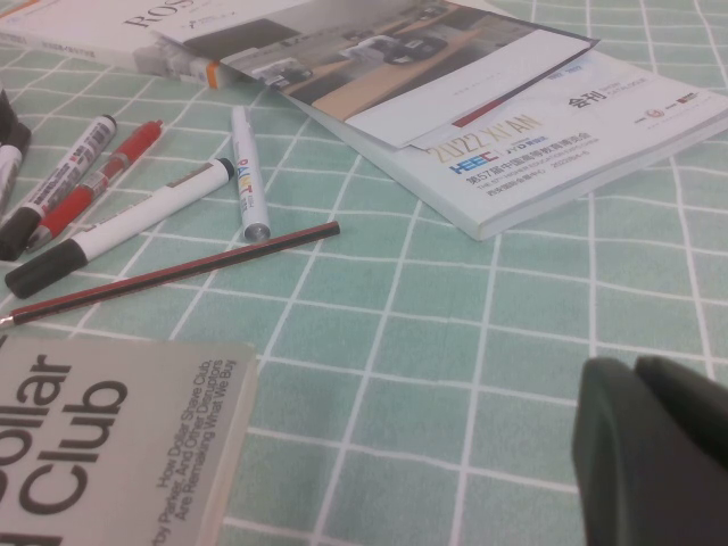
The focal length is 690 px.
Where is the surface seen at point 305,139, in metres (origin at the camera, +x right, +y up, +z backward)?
(-0.034, 0.098, -0.474)

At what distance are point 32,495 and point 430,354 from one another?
0.168 m

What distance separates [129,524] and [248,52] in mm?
408

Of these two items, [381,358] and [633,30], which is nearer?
[381,358]

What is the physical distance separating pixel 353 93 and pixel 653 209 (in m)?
0.213

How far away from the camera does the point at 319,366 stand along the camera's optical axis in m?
0.311

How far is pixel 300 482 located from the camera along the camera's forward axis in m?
0.265

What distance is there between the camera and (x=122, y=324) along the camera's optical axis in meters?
0.339

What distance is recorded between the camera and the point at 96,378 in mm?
279

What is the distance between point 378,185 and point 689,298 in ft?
0.607

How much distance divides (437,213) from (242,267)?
0.117 metres

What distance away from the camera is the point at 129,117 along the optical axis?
51.3 cm

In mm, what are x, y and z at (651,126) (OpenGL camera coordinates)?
(190, 99, -446)

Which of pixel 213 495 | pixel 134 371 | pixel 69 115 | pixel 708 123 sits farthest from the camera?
pixel 69 115

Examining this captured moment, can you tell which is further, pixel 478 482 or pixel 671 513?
pixel 478 482

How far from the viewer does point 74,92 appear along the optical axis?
55.0cm

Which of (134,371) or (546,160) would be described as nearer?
(134,371)

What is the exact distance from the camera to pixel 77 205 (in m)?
0.412

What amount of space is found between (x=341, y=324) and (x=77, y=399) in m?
0.121

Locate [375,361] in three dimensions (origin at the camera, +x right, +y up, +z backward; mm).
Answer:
(10, -37, -312)

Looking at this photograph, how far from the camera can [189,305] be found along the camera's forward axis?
0.348m

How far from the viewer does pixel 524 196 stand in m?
0.389

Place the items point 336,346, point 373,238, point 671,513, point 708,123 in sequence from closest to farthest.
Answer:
point 671,513
point 336,346
point 373,238
point 708,123
